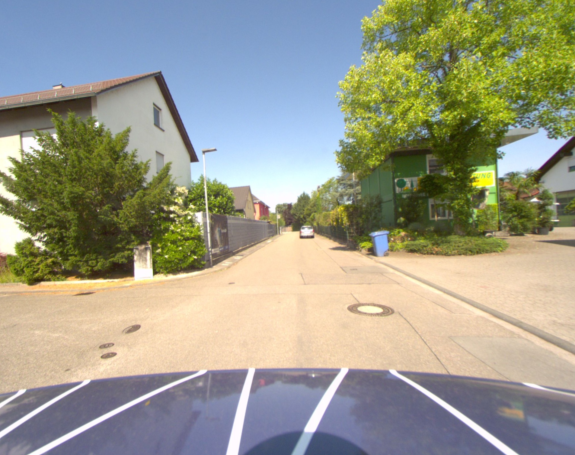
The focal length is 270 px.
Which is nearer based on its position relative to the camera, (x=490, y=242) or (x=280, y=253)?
(x=490, y=242)

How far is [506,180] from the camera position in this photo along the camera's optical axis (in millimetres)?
20116

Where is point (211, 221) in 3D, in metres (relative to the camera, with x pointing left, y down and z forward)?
(3.50, -0.28, 11.98)

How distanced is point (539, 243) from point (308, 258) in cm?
972

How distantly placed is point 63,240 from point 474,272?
12.5 metres

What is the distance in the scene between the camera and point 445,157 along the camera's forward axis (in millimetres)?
12679

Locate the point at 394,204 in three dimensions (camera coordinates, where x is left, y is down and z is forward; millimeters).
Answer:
(-6710, -1487, 18852)

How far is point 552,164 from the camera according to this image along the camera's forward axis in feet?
112

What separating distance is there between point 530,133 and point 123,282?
74.2ft

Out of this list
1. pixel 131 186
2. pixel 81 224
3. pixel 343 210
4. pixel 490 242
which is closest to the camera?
pixel 81 224

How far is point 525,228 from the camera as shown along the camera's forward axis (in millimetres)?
17276

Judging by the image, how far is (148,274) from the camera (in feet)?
29.3

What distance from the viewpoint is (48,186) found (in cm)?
786

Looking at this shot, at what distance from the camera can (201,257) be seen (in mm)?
10282

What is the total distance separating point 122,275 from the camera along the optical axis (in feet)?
31.2

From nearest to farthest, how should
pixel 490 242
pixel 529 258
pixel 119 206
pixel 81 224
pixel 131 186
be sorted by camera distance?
pixel 81 224
pixel 131 186
pixel 119 206
pixel 529 258
pixel 490 242

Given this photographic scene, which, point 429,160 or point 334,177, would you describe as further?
point 334,177

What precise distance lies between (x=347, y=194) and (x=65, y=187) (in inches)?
2515

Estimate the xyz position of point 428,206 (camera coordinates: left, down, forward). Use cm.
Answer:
(-875, -131, 1884)

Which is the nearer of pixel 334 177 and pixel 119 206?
pixel 119 206

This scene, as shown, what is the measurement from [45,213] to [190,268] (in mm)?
4960

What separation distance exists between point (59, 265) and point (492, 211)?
881 inches

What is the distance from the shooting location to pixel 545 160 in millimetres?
33815
